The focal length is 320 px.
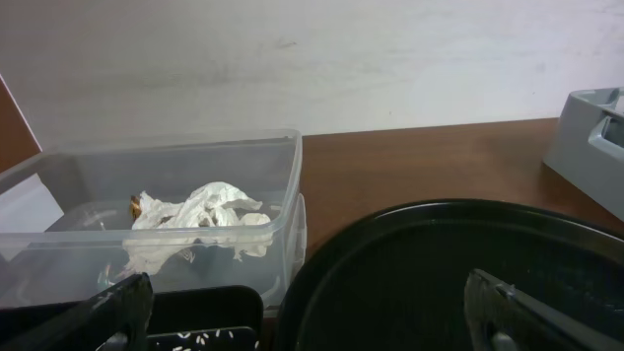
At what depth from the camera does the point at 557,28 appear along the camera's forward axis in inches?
21.04

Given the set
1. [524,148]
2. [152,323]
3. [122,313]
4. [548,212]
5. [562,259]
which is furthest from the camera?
[524,148]

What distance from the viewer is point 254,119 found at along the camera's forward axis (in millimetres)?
616

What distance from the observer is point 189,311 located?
26.6cm

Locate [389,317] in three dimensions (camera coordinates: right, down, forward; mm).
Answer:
(66, 120, 270)

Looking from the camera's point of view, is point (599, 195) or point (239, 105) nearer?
point (599, 195)

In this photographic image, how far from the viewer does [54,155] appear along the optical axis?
395 millimetres

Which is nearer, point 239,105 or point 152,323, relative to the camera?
point 152,323

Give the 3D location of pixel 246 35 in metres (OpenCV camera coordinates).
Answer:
(-0.111, -0.239, 0.542)

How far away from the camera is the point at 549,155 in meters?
0.462

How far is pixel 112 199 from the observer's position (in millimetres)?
452

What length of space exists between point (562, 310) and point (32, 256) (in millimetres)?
430

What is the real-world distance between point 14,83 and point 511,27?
88.5 cm

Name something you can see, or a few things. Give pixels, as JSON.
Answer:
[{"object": "tub", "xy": [281, 194]}]

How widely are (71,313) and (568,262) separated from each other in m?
0.383

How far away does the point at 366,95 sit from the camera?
0.593 meters

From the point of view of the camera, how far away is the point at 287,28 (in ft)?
1.762

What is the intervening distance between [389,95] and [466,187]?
0.783ft
